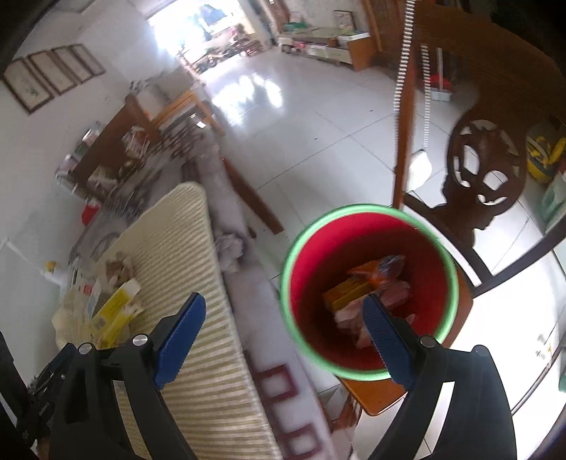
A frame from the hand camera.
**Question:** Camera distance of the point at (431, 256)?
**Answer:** 26.6cm

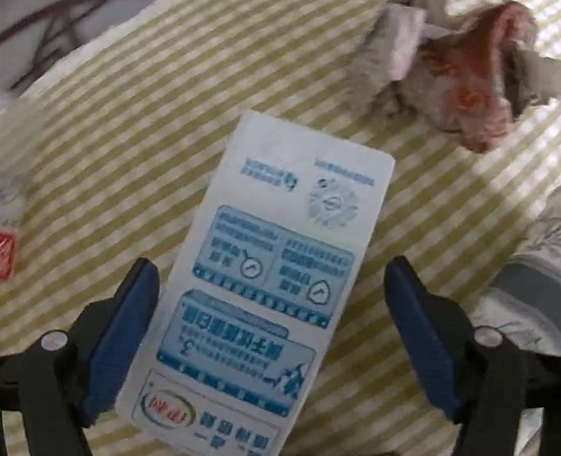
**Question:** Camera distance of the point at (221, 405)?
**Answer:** 10.2cm

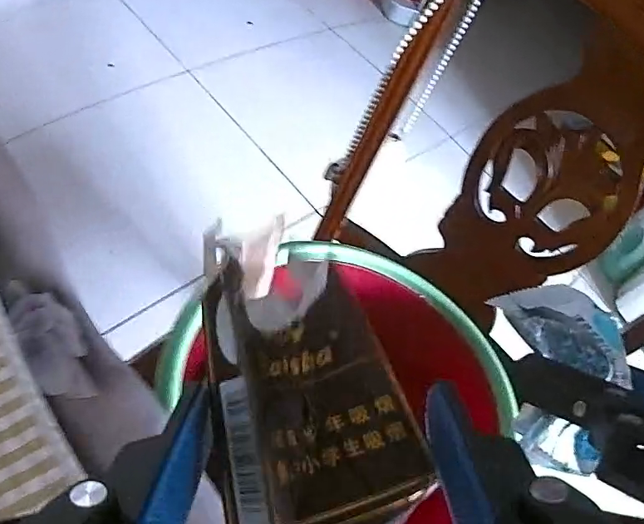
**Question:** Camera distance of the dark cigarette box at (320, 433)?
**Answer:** 11.5cm

